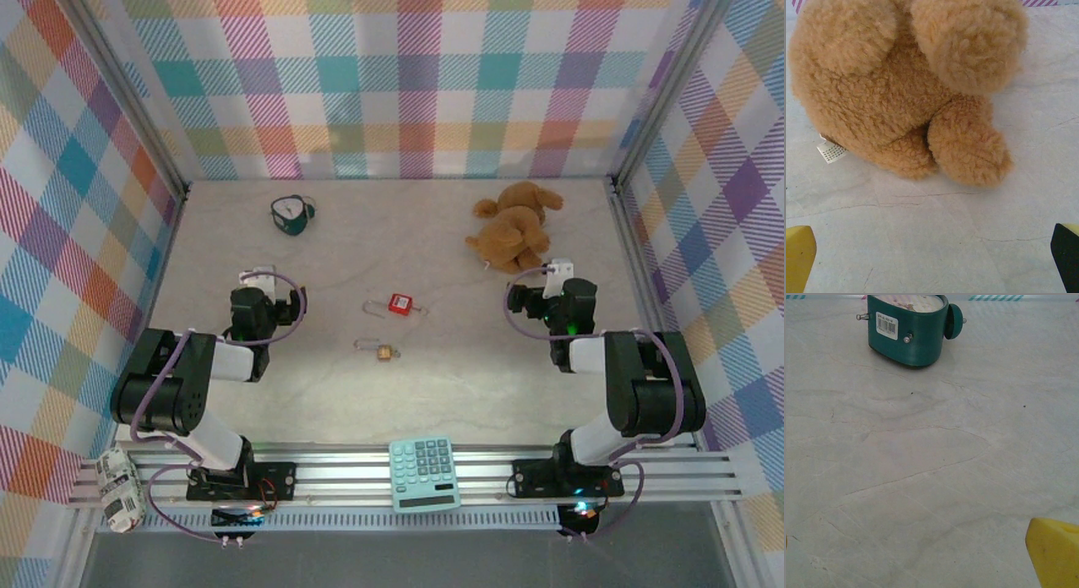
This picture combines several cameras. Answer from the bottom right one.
### Along the line the hand is pointing, how far ahead of the fingertips does the teal clock at (910, 328) lie?
A: 18.0 cm
B: 26.5 cm
A

### Relative to the gripper, how far over to the left or right is the teal clock at (910, 328)?
Right: 0.6 cm

### In the wrist cam, what up/down offset separates the end effector's pointing axis from the teal clock at (910, 328)?
A: up: 7.0 cm
B: down: 7.0 cm
A

